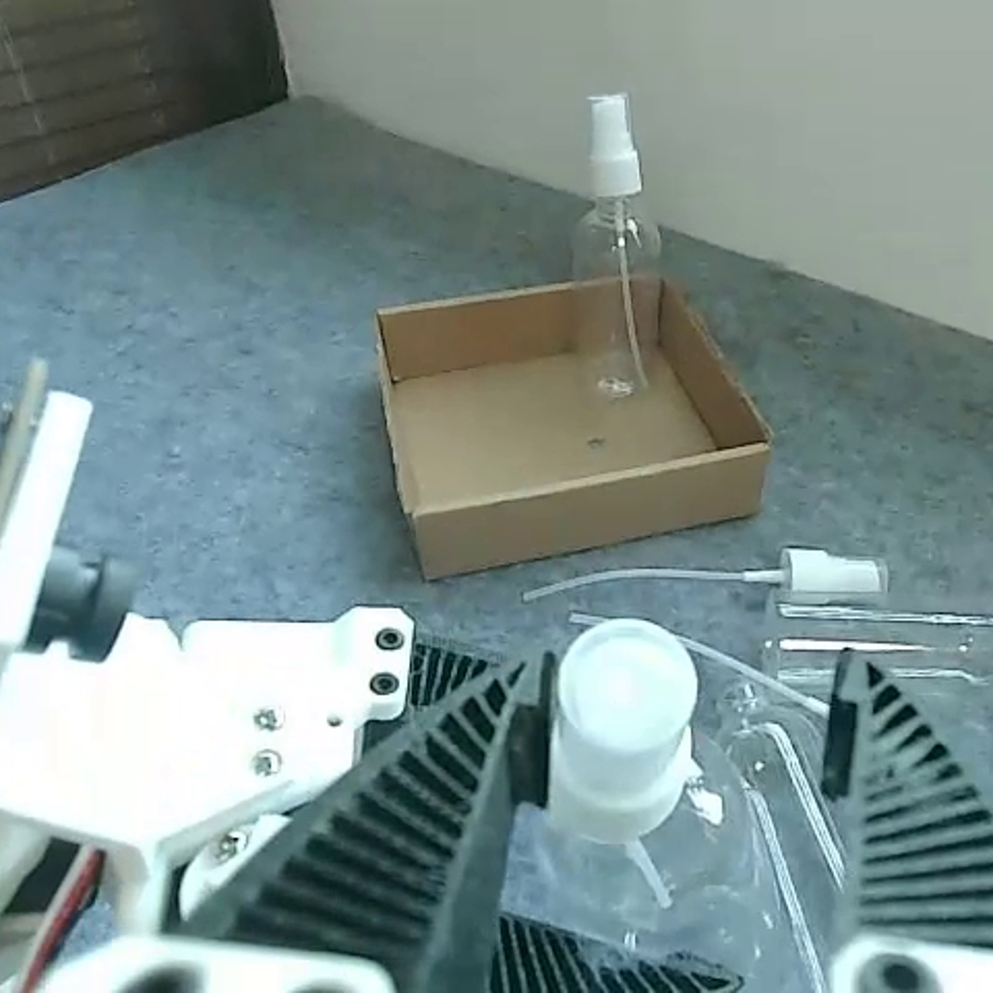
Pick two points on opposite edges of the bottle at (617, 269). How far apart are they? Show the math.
Actual size ≈ 15.0 cm
Edge pixels: (617, 94), (617, 398)
Size in the image = 398 - 94 = 304 px
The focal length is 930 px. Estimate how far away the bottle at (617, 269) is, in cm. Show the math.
Depth = focal length · actual size / size in the image = 930 · 15.0 / 304 = 45.9 cm
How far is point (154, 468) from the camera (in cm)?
44.4
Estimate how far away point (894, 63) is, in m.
0.48
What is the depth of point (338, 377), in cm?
49.9
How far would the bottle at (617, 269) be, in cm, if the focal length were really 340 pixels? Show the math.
Depth = focal length · actual size / size in the image = 340 · 15.0 / 304 = 16.8 cm
